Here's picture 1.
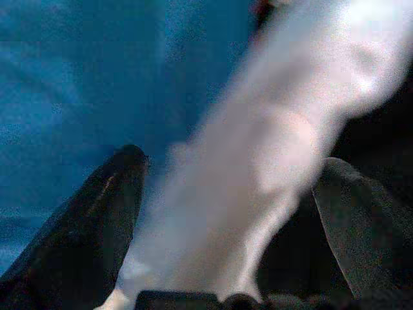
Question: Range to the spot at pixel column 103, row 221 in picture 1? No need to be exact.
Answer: 0.07 m

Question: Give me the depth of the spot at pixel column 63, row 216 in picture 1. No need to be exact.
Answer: 0.06 m

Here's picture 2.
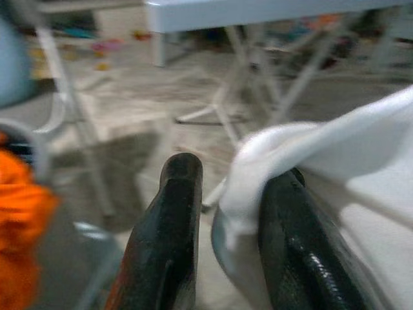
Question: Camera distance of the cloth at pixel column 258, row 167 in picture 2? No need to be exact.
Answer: 0.07 m

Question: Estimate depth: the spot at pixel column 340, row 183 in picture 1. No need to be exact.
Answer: 0.09 m

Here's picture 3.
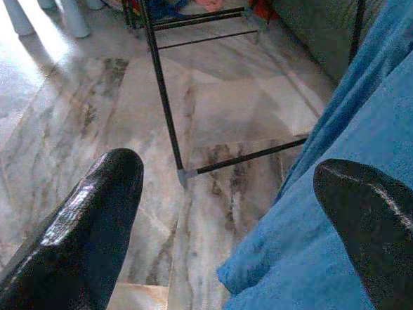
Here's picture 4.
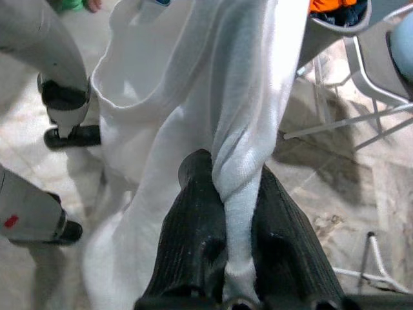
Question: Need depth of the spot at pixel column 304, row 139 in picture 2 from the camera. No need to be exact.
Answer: 0.07 m

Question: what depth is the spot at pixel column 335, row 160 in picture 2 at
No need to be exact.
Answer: 0.08 m

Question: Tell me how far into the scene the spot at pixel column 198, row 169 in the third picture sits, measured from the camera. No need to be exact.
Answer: 0.84 m

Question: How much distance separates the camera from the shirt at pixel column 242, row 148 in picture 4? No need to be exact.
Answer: 0.06 m

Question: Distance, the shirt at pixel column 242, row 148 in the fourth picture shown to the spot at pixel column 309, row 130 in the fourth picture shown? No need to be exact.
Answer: 1.06 m

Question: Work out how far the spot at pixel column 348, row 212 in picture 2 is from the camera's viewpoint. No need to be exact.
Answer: 0.08 m

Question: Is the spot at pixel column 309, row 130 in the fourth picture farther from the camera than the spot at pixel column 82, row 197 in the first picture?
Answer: yes

